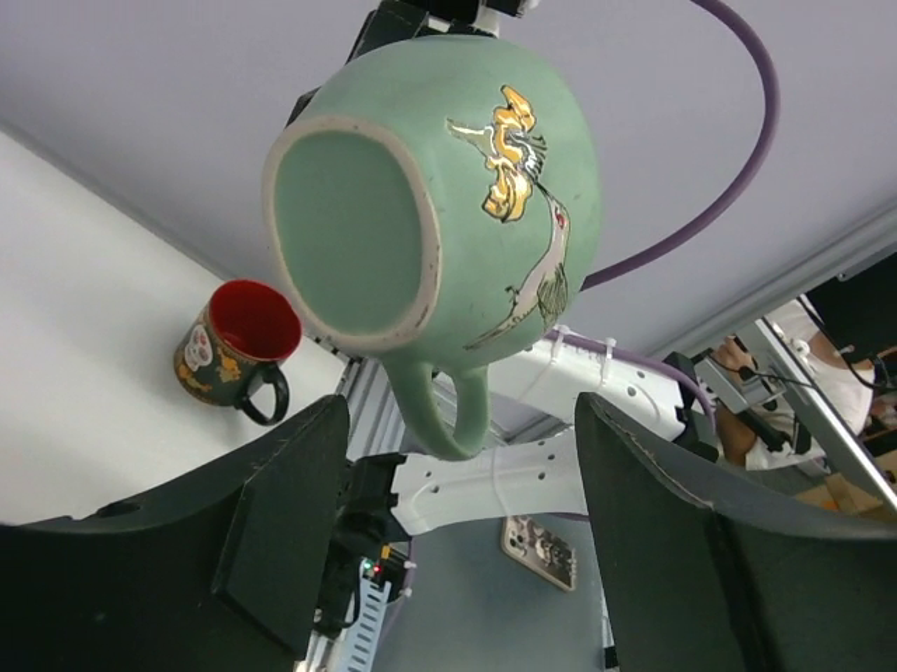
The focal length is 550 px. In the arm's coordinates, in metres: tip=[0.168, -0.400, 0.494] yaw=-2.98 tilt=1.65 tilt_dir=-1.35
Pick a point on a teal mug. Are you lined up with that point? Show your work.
Teal mug: pixel (464, 154)
Where the gripper would land, going straight down: (459, 407)
Error right in the picture: about -0.039 m
Error up in the picture: about 0.015 m
Picture right, in the arm's axes = (cos(yaw), sin(yaw)) = (cos(-2.98), sin(-2.98)) = (-0.987, -0.161)
Picture up, in the arm's axes = (-sin(yaw), cos(yaw)) = (0.161, -0.987)
Move = error right * picture right + error up * picture up = -0.039 * (-0.987, -0.161) + 0.015 * (0.161, -0.987) = (0.041, -0.009) m
Goal = tip + move = (0.168, -0.400) + (0.041, -0.009) = (0.209, -0.409) m
Length of the move = sqrt(0.041^2 + (-0.009)^2) = 0.042 m
Lined up (within 0.02 m)? 0.042 >= 0.02, so no
